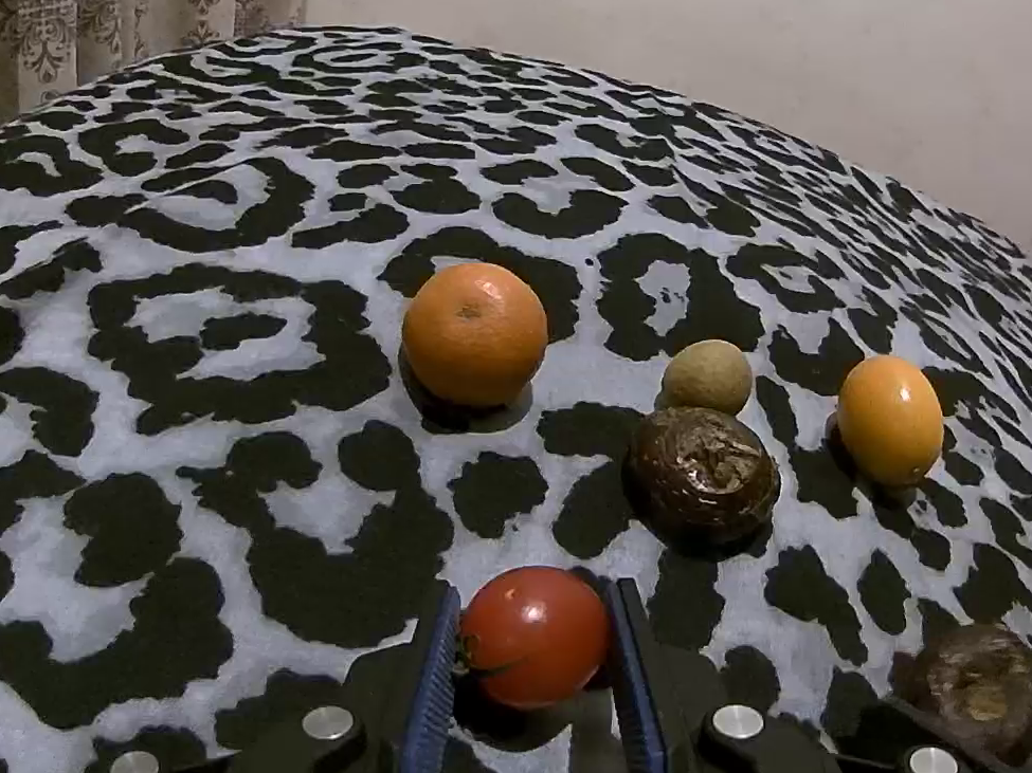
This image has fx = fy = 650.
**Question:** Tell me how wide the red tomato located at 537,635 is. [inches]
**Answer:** 1.0in

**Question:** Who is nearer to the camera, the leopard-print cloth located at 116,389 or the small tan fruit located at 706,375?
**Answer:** the leopard-print cloth

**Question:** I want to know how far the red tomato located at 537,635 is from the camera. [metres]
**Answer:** 0.108m

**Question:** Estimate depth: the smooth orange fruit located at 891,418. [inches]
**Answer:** 7.3in

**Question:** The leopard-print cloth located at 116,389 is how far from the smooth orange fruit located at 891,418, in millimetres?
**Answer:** 231mm

